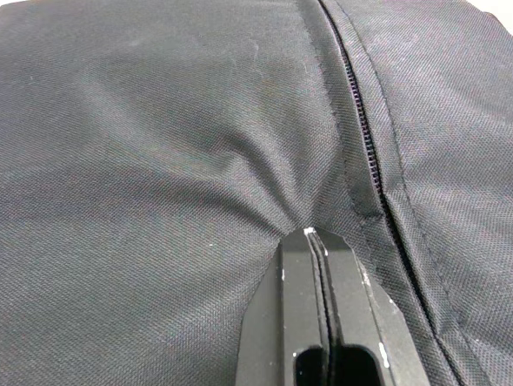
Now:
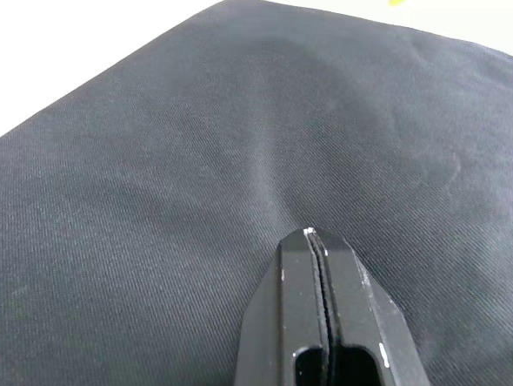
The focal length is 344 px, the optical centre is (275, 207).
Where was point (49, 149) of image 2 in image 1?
out of view
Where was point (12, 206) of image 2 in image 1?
out of view
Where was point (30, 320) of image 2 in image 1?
out of view
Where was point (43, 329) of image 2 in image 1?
out of view
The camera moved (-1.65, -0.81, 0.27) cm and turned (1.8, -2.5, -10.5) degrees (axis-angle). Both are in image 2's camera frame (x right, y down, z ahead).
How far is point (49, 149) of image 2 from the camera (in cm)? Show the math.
In image 1: out of view, so can't triangulate
Estimated depth: about 11.9 cm
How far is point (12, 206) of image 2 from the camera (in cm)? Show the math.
In image 1: out of view, so can't triangulate
Estimated depth: about 10.3 cm
